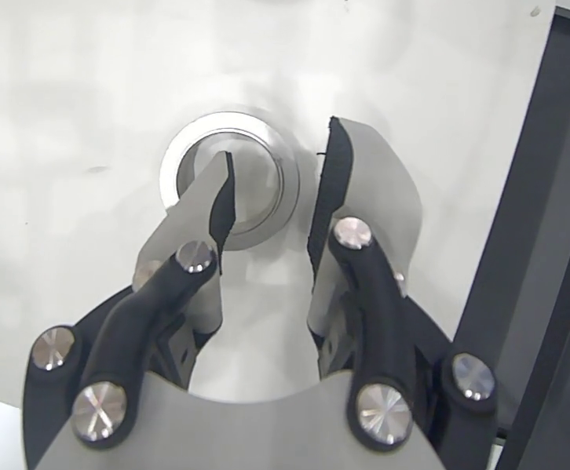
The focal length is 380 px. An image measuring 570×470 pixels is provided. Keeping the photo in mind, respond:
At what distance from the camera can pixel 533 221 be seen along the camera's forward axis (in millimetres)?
536

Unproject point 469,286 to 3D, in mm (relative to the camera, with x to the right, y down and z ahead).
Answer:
(71, 20, 155)

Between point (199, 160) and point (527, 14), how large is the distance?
13.5 cm

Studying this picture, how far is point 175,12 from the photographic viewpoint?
0.403 ft

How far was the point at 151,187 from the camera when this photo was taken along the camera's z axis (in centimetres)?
14.1

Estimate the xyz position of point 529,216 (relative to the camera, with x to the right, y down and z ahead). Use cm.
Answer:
(33.8, -2.5, 53.5)

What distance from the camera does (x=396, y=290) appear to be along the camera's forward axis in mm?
82

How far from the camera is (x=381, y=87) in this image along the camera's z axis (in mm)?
133

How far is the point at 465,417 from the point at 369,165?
6.0cm

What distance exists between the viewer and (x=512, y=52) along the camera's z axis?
0.426 ft

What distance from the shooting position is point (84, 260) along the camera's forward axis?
149 mm

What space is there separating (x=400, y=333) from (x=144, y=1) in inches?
5.33

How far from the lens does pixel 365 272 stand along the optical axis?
0.269 feet

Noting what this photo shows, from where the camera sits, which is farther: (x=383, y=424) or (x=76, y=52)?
(x=76, y=52)

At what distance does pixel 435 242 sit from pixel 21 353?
6.87 inches

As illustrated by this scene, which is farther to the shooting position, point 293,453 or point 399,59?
point 399,59

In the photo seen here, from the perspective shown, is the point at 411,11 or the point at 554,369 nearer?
the point at 411,11

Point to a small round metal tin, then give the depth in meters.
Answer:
[259,209], 0.144 meters
